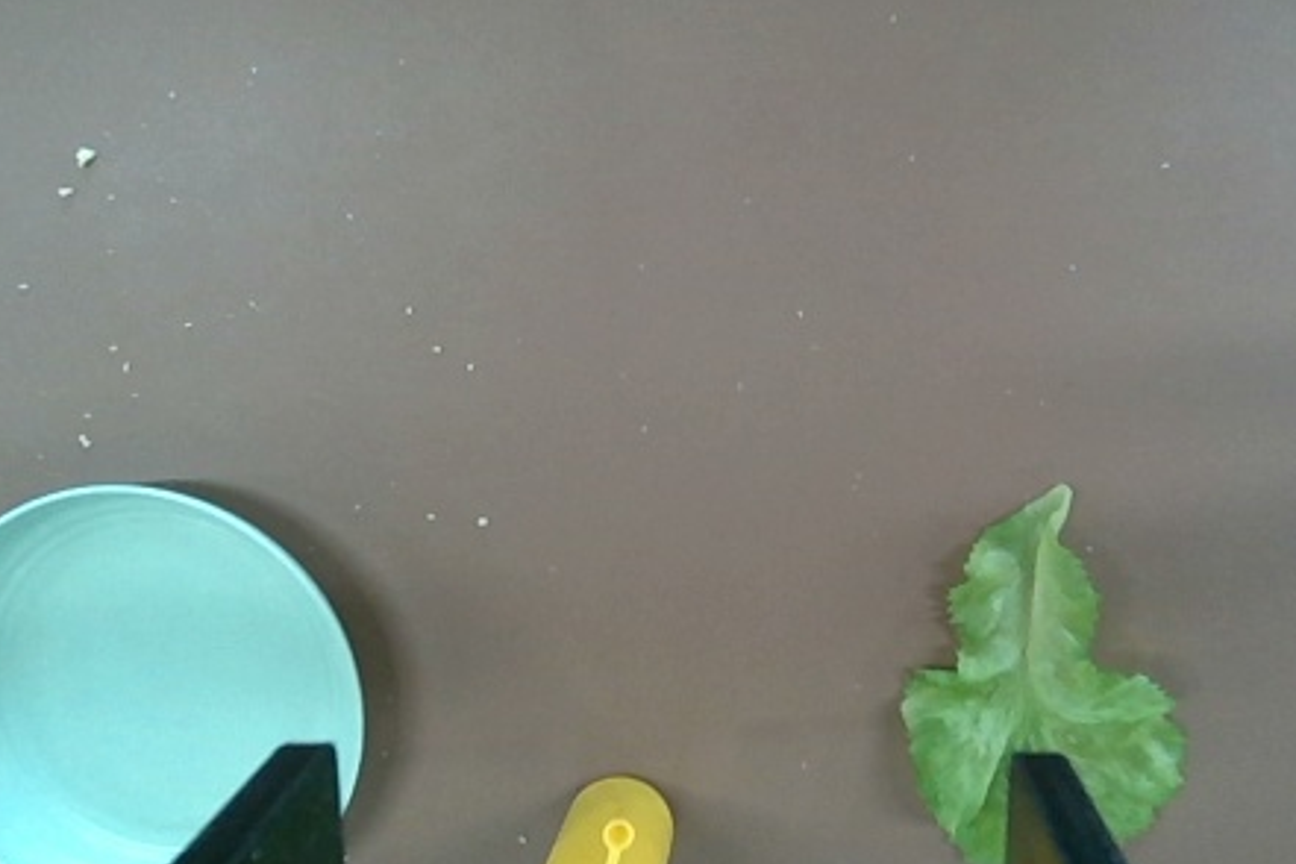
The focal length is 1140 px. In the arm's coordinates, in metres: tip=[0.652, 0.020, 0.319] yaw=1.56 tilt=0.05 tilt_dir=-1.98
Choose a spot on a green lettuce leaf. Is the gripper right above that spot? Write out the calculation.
Green lettuce leaf: at (1024, 689)
Spot straight below the gripper: (765, 432)
Offset right in the image ≈ 0.109 m
Offset up in the image ≈ -0.109 m
Image right, in the arm's axes = (cos(yaw), sin(yaw)) = (cos(1.56), sin(1.56)) = (0.011, 1.000)
Image up, in the arm's axes = (-sin(yaw), cos(yaw)) = (-1.000, 0.011)
Move = offset right × image right + offset up × image up = 0.109 × (0.011, 1.000) + (-0.109) × (-1.000, 0.011) = (0.110, 0.108) m
Target = tip + move = (0.652, 0.020) + (0.110, 0.108) = (0.762, 0.128) m
Length of the move = √(0.110² + 0.108²) = 0.154 m
Lined up (within 0.02 m)? 0.154 ≥ 0.02, so no
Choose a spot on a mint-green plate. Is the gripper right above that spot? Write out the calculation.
Mint-green plate: at (121, 650)
Spot straight below the gripper: (765, 432)
Offset right in the image ≈ -0.285 m
Offset up in the image ≈ -0.096 m
Image right, in the arm's axes = (cos(yaw), sin(yaw)) = (cos(1.56), sin(1.56)) = (0.011, 1.000)
Image up, in the arm's axes = (-sin(yaw), cos(yaw)) = (-1.000, 0.011)
Move = offset right × image right + offset up × image up = -0.285 × (0.011, 1.000) + (-0.096) × (-1.000, 0.011) = (0.093, -0.286) m
Target = tip + move = (0.652, 0.020) + (0.093, -0.286) = (0.745, -0.266) m
Length of the move = √(0.093² + (-0.286)²) = 0.301 m
Lined up (within 0.02 m)? 0.301 ≥ 0.02, so no
